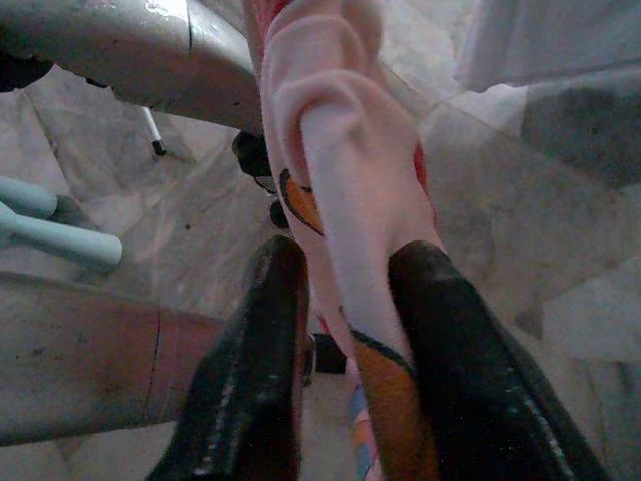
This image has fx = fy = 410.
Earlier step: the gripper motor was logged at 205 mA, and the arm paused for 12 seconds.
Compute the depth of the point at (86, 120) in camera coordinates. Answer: 108.8 centimeters.
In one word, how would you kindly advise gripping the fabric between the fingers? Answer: Gently
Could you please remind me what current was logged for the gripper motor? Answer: The gripper motor was logged at 205 mA.
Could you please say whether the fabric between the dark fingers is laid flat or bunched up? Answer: It is bunched up.
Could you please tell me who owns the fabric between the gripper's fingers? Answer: Sorry, the photo can't tell.
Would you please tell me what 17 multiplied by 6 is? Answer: It is 102.
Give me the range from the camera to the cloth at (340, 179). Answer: 7.7 centimeters.
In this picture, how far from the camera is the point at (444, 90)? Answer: 84.1 centimeters.
